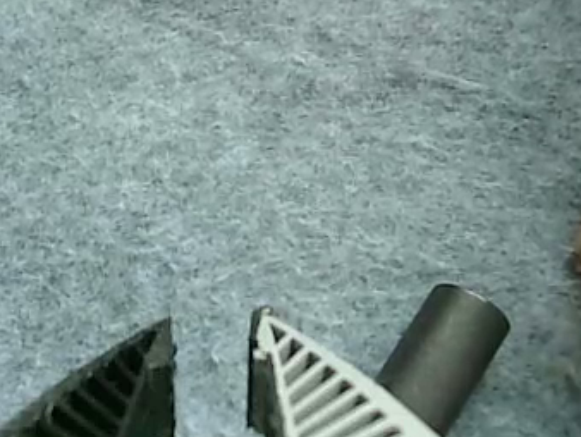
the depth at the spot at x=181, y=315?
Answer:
The range from the camera to the spot at x=181, y=315 is 17.5 cm.
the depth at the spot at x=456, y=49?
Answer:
The range from the camera to the spot at x=456, y=49 is 20.3 cm.
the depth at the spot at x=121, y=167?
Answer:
The range from the camera to the spot at x=121, y=167 is 18.9 cm.
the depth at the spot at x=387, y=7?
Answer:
The range from the camera to the spot at x=387, y=7 is 20.7 cm.
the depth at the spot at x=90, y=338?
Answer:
The range from the camera to the spot at x=90, y=338 is 17.3 cm.
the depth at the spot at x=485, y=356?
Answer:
The range from the camera to the spot at x=485, y=356 is 16.1 cm.
